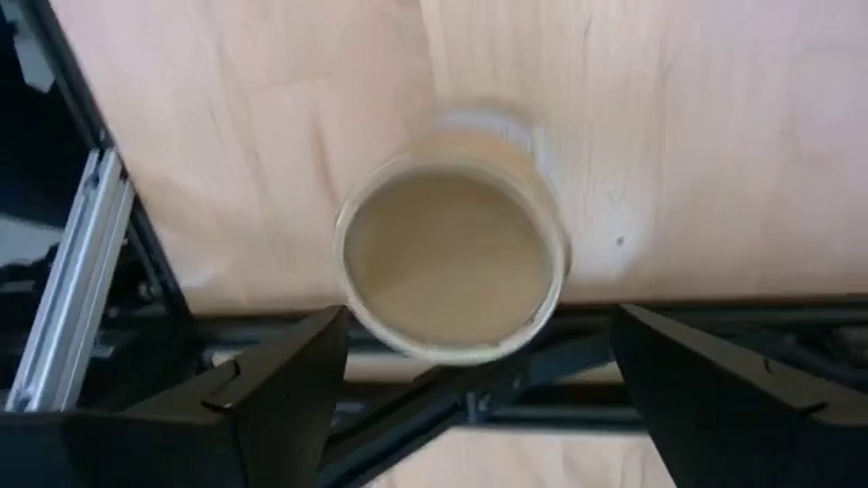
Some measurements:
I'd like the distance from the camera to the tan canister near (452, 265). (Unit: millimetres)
108
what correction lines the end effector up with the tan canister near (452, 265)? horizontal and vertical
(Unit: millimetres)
7 left, 13 up
